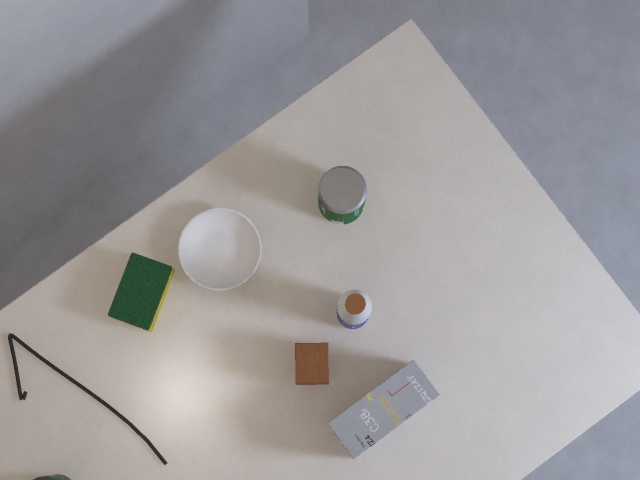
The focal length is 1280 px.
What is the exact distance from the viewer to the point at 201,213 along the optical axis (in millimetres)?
2009

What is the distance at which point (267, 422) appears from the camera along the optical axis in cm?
198.7

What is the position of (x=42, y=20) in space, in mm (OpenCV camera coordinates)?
(-427, -338, 1974)

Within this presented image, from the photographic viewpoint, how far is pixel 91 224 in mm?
2947

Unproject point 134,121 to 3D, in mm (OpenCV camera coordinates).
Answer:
(-394, -252, 2722)

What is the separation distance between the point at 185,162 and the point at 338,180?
1095mm

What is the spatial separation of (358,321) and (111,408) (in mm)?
415

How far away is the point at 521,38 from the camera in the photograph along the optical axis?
301.1cm

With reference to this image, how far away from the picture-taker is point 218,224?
2.026 m

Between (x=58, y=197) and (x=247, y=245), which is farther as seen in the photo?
(x=58, y=197)

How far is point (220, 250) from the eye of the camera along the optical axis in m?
2.022

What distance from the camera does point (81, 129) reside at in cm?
254.4

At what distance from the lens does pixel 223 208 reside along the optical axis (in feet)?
6.594

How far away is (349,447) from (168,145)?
1.269 meters

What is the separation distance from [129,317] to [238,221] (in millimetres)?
226

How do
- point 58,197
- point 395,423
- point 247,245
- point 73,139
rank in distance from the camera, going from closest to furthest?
point 395,423 < point 247,245 < point 73,139 < point 58,197

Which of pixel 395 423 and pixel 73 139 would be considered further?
pixel 73 139
